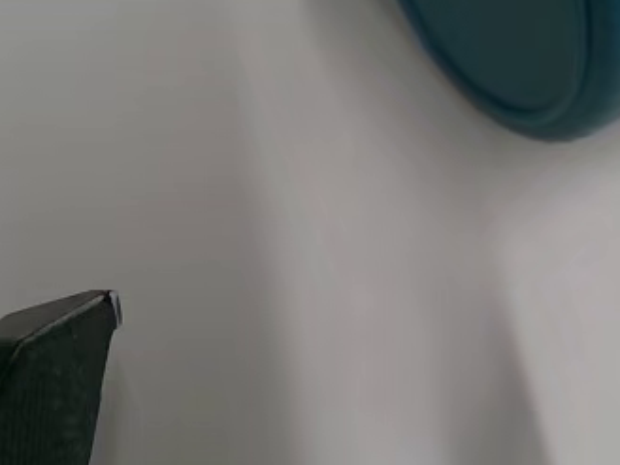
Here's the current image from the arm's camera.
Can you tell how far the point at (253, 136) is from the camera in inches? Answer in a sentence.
The point at (253, 136) appears at a camera distance of 5.6 in.

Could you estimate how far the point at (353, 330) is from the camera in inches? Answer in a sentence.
The photo places the point at (353, 330) at a depth of 5.1 in.

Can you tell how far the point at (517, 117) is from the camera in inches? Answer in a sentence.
The range from the camera to the point at (517, 117) is 4.9 in.

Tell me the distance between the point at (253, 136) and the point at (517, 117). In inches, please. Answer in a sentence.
The vector from the point at (253, 136) to the point at (517, 117) has a length of 1.9 in.

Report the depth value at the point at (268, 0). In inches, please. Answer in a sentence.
From the look of it, the point at (268, 0) is 6.0 in from the camera.

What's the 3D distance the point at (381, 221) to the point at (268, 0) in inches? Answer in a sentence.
The estimated distance from the point at (268, 0) to the point at (381, 221) is 2.0 in.

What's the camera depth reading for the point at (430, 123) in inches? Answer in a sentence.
The estimated depth of the point at (430, 123) from the camera is 5.6 in.

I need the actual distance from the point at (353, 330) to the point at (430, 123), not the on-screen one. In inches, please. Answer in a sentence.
The segment joining the point at (353, 330) and the point at (430, 123) has a length of 1.7 in.

